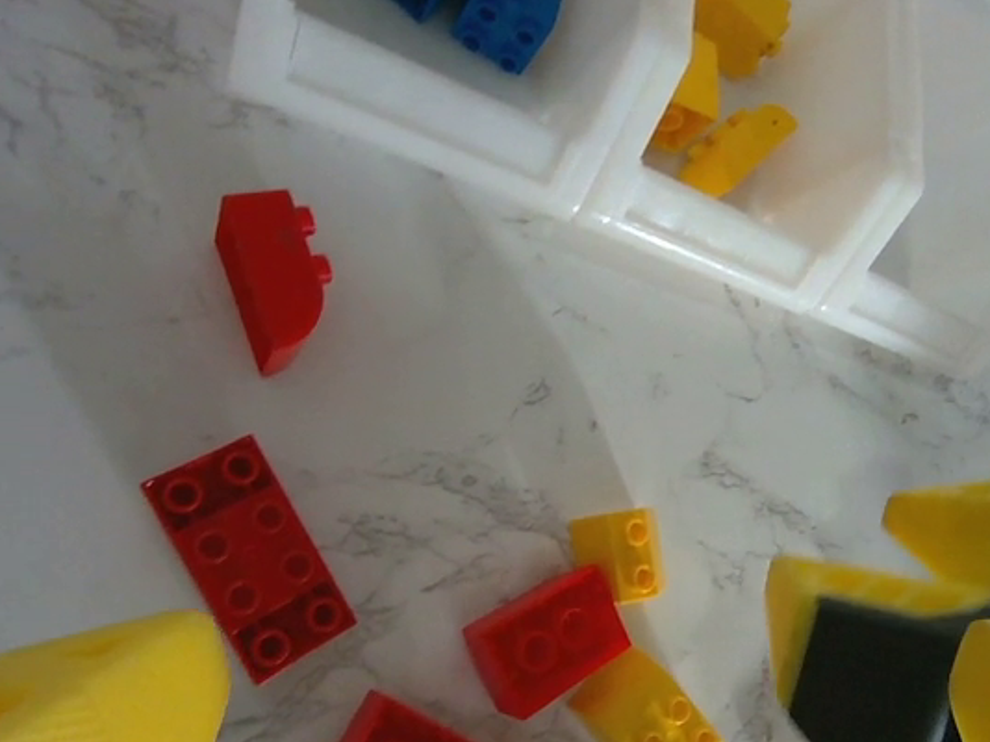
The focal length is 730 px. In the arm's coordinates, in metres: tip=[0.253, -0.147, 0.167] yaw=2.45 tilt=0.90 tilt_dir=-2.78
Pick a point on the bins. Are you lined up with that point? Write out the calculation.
Bins: pixel (612, 190)
Spot straight below the gripper: (338, 622)
Error right in the picture ~ 0.079 m
Error up in the picture ~ 0.154 m
Picture right, in the arm's axes = (cos(yaw), sin(yaw)) = (cos(2.45), sin(2.45)) = (-0.770, 0.638)
Picture up, in the arm's axes = (-sin(yaw), cos(yaw)) = (-0.638, -0.770)
Move = error right * picture right + error up * picture up = 0.079 * (-0.770, 0.638) + 0.154 * (-0.638, -0.770) = (-0.159, -0.068) m
New position = tip + move = (0.253, -0.147) + (-0.159, -0.068) = (0.094, -0.215) m
Length of the move = sqrt((-0.159)**2 + (-0.068)**2) = 0.173 m
Lined up (within 0.02 m)? 0.173 >= 0.02, so no
